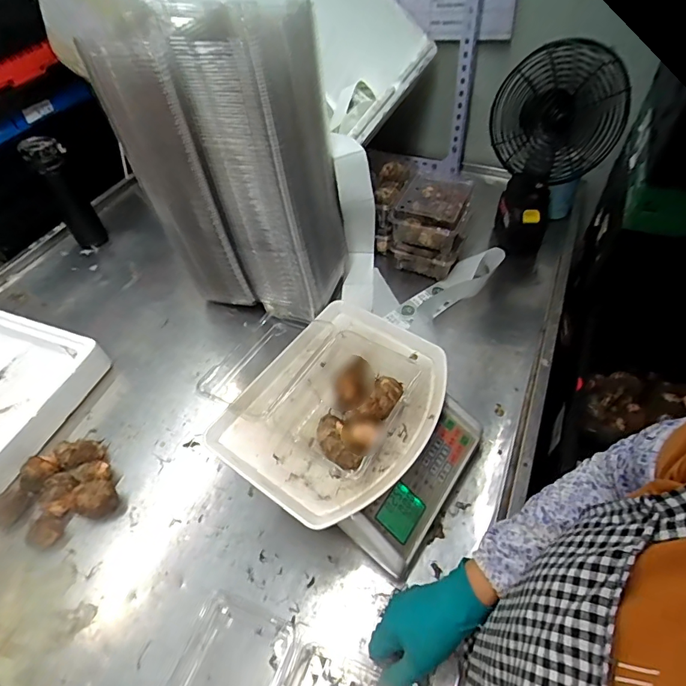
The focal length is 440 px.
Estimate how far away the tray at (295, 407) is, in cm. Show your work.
Endpoints: (427, 340), (270, 500)
Real size ≈ 28.7 cm
Size in pixels = √((427 - 270)² + (500 - 340)²) = 224 px
Distance from the camera = focal length · real size / size in pixels = 440 · 28.7 / 224 = 56.4 cm
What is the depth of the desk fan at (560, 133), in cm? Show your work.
Endpoints: (621, 59), (494, 232)
Real size ≈ 37.1 cm
Size in pixels = √((621 - 494)² + (232 - 59)²) = 215 px
Distance from the camera = focal length · real size / size in pixels = 440 · 37.1 / 215 = 75.9 cm
